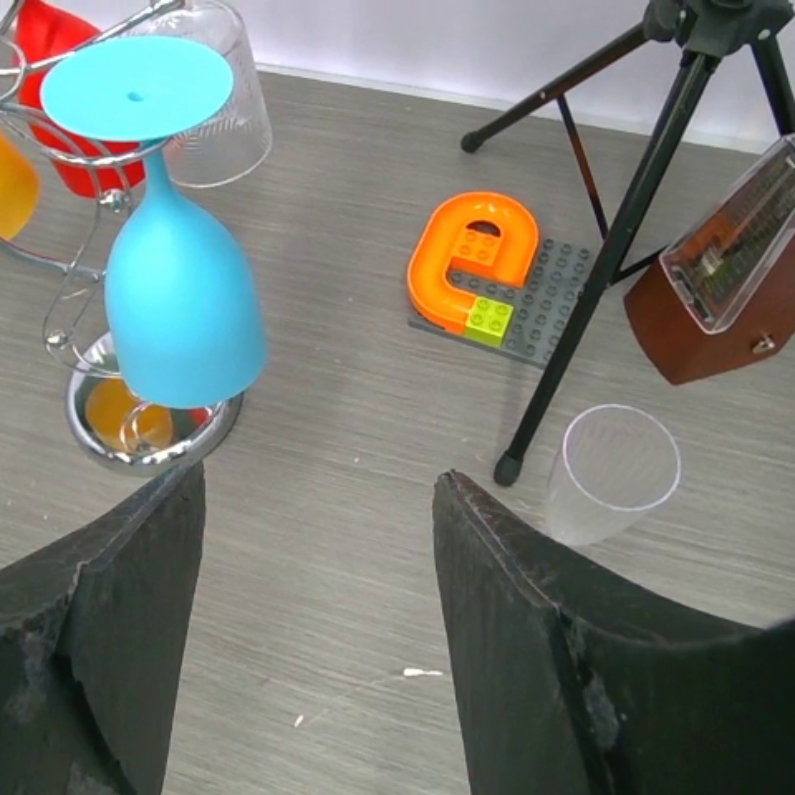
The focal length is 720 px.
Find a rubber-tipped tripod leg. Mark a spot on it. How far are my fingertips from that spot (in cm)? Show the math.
Where the fingertips would meet: pixel (312, 481), depth ≈ 14.9 cm
Rubber-tipped tripod leg: pixel (696, 70), depth ≈ 39.5 cm
Ahead = object depth - fingertip depth = 39.5 - 14.9 = 24.6 cm
Right of the fingertips ≈ 20.9 cm
Down from the fingertips ≈ -20.0 cm
Total distance = √(ahead² + right² + down²) = √(24.6² + 20.9² + (-20.0)²) = 38.0 cm
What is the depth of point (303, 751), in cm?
47.6
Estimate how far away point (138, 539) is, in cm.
10.1
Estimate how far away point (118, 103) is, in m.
0.279
